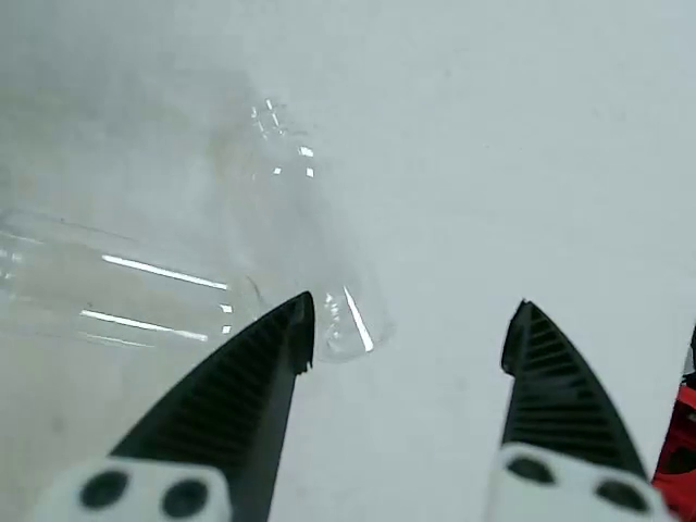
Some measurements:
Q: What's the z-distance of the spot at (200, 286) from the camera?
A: 216 mm
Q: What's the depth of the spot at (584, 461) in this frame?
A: 78 mm
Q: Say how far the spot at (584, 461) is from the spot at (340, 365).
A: 172 mm
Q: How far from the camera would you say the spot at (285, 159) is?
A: 223 mm
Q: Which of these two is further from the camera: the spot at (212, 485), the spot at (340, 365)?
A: The spot at (340, 365)
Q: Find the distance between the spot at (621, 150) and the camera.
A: 294 mm
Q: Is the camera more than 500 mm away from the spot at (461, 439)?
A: No
